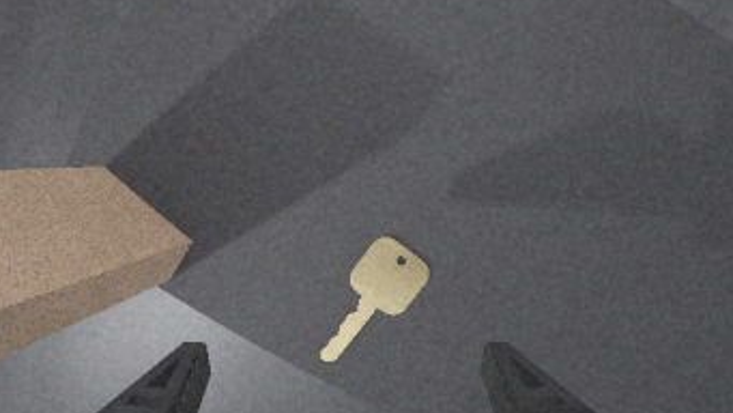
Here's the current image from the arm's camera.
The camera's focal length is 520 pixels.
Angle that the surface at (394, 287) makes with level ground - 0°
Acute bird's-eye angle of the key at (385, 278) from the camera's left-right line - 54°
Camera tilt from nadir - 8°
